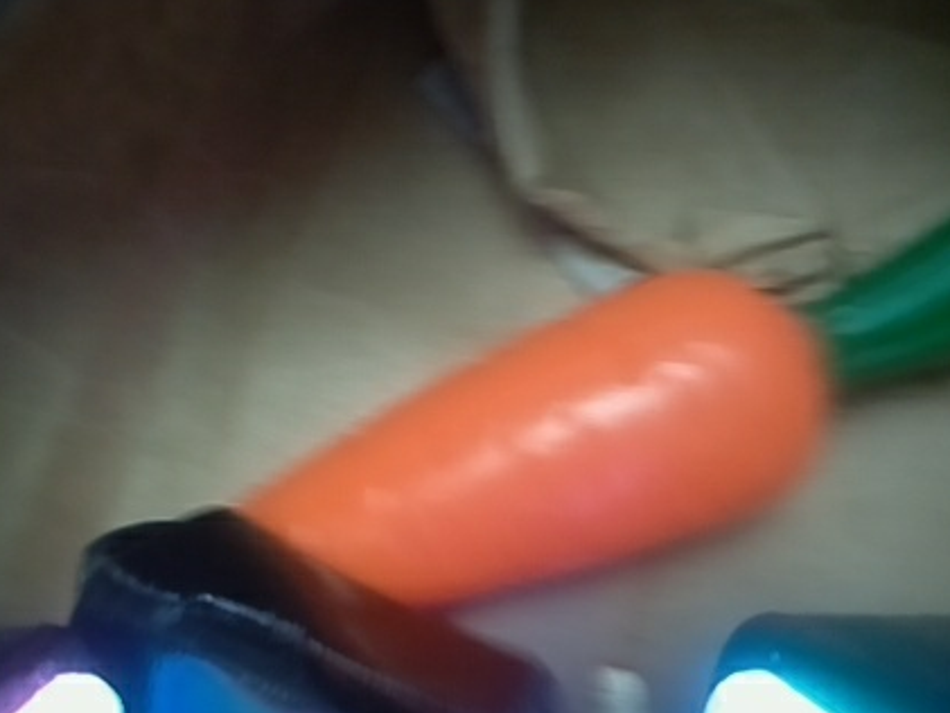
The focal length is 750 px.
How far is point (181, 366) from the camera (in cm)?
10.6
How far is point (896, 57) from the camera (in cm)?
11.2
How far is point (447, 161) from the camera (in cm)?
11.4
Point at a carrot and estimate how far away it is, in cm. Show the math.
Position in the image: (651, 418)
Endpoints: (618, 292), (724, 524)
Size in the image = √((724 − 618)² + (524 − 292)²) = 255 px
Actual size ≈ 2.9 cm
Distance from the camera = focal length × actual size / size in the image = 750 × 2.9 / 255 = 8.5 cm
